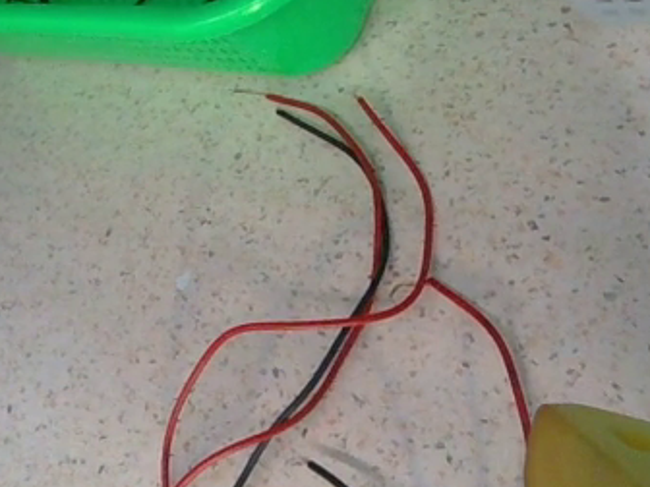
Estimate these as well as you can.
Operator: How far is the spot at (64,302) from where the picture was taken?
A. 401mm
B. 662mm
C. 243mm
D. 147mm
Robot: A
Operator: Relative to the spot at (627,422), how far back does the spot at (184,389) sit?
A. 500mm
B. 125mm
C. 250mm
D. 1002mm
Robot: C
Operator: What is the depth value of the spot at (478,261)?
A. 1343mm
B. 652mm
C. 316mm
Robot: C
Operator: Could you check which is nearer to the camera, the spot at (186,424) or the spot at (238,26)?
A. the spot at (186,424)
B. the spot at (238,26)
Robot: B
